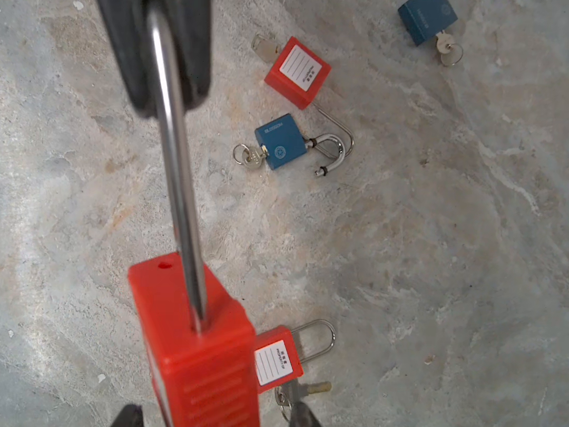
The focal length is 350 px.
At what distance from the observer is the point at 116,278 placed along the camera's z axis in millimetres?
284

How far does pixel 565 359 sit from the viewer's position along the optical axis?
426 mm

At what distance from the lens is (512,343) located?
40.8cm

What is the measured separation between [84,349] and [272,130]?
24.2 cm

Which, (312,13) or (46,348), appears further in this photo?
(312,13)

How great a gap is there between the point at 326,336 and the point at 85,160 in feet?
0.868

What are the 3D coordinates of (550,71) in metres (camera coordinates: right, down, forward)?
(0.263, -0.136, 0.442)

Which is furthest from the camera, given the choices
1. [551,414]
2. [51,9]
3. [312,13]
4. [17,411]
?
[551,414]

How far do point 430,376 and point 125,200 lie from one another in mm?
328

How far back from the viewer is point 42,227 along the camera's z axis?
0.266 m

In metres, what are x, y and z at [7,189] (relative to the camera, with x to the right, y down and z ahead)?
(-0.234, -0.019, 0.258)

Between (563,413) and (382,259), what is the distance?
0.239 m

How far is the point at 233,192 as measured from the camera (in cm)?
32.3

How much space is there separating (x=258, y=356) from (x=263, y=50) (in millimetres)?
252

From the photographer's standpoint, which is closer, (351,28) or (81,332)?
(81,332)

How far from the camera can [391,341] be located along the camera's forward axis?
1.198 feet

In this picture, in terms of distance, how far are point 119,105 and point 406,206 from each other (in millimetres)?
286

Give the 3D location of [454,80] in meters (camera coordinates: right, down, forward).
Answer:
(0.161, -0.123, 0.405)

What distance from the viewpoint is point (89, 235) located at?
0.278 meters

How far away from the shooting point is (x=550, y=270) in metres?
0.427

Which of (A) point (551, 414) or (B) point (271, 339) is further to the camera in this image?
(A) point (551, 414)

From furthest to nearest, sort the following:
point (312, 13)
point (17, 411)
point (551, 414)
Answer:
point (551, 414) → point (312, 13) → point (17, 411)

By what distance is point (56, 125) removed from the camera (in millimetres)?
274
